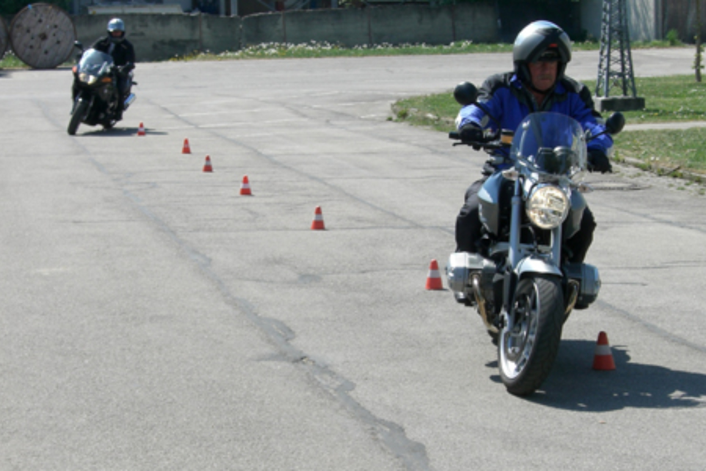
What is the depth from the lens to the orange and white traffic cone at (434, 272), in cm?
854.7
